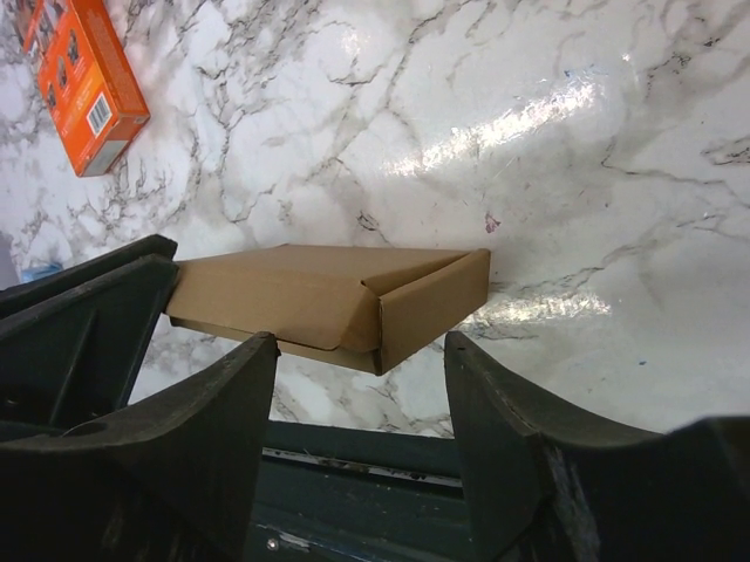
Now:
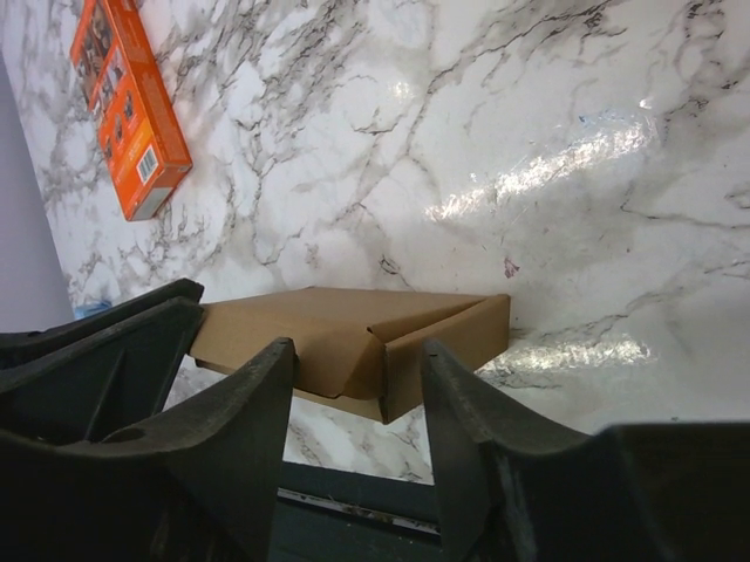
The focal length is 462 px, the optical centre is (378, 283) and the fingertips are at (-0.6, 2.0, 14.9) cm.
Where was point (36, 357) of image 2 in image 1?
[1, 317]
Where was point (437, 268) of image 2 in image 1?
[417, 224]
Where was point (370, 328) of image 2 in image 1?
[364, 281]
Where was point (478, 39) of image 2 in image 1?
out of view
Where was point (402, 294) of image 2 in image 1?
[382, 250]
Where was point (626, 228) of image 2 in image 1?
[605, 184]
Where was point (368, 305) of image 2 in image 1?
[352, 260]
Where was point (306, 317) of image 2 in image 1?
[293, 272]
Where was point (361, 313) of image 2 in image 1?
[348, 268]
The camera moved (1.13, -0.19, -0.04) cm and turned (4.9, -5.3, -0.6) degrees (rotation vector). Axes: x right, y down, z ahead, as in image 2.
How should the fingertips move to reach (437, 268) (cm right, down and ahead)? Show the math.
Same point in image 1: (417, 224)
Lens distortion: small
With the camera's turn undone = (417, 224) rotated by (-4.9, 5.3, 0.6) degrees = (461, 264)
Parallax in x = 461 - 437 = 24 px
Pixels from centre = 461 - 378 = 83 px
Depth = (focal length × move right - pixels from centre × move ahead) / parallax = (462 × 1.13 - 83 × (-0.04)) / 24 = (522.06 - (-3.32)) / 24 = 525.38 / 24 = 21.9 cm
Right of the camera = (x - centre x) × depth / focal length = (437 - 378) × 21.9 / 462 = 2.8 cm
Down from the camera = (y - centre y) × depth / focal length = (268 - 283) × 21.9 / 462 = -0.7 cm
From the fingertips = (right, down, depth) - fingertips = (2.8, -0.7, 21.9) - (-0.6, 2.0, 14.9) = (3.4, -2.7, 7.0) cm
Would the fingertips close on that exact spot? no
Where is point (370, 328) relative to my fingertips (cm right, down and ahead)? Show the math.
Same point in image 1: (364, 281)
Lens distortion: small
With the camera's turn undone = (364, 281) rotated by (-4.9, 5.3, 0.6) degrees = (407, 321)
Parallax in x = 407 - 370 = 37 px
Pixels from centre = 407 - 378 = 29 px
Depth = (focal length × move right - pixels from centre × move ahead) / parallax = (462 × 1.13 - 29 × (-0.04)) / 37 = (522.06 - (-1.16)) / 37 = 523.22 / 37 = 14.1 cm
Right of the camera = (x - centre x) × depth / focal length = (370 - 378) × 14.1 / 462 = -0.2 cm
Down from the camera = (y - centre y) × depth / focal length = (328 - 283) × 14.1 / 462 = 1.4 cm
From the fingertips = (right, down, depth) - fingertips = (-0.2, 1.4, 14.1) - (-0.6, 2.0, 14.9) = (0.4, -0.6, -0.8) cm
Would the fingertips close on that exact spot? yes
